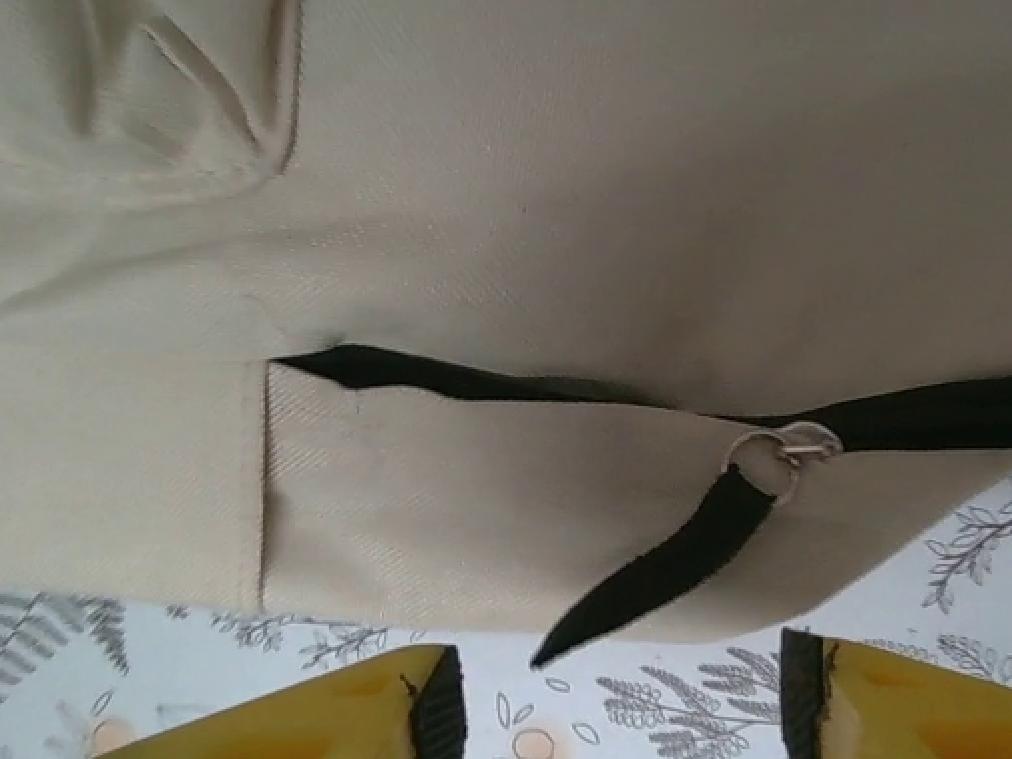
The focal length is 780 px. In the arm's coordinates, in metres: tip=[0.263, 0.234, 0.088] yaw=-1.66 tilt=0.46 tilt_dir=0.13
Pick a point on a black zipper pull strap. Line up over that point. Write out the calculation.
Black zipper pull strap: pixel (658, 574)
Spot straight below the gripper: (643, 611)
Gap right in the image ≈ 0.003 m
Gap up in the image ≈ 0.005 m
Image right, in the arm's axes = (cos(yaw), sin(yaw)) = (cos(-1.66), sin(-1.66)) = (-0.089, -0.996)
Image up, in the arm's axes = (-sin(yaw), cos(yaw)) = (0.996, -0.089)
Move = gap right * image right + gap up * image up = 0.003 * (-0.089, -0.996) + 0.005 * (0.996, -0.089) = (0.005, -0.003) m
Target = tip + move = (0.263, 0.234) + (0.005, -0.003) = (0.268, 0.231) m
Distance to move = sqrt(0.005^2 + (-0.003)^2) = 0.006 m
Lined up before moving (within 0.02 m)? 0.006 < 0.02, so yes
